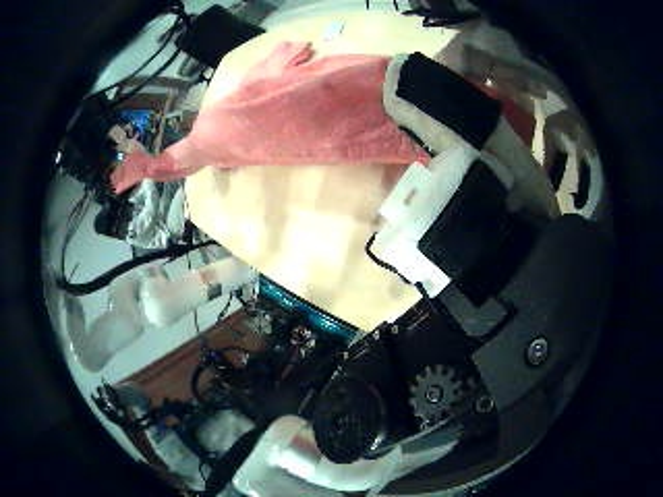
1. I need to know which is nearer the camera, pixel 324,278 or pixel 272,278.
pixel 324,278
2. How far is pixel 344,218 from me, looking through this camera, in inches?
10.1
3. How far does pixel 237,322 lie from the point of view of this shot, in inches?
54.3
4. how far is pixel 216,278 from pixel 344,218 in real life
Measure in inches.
13.7
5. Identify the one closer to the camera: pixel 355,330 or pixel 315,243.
pixel 315,243
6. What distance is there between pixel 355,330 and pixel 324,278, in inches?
6.7
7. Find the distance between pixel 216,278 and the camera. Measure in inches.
13.5
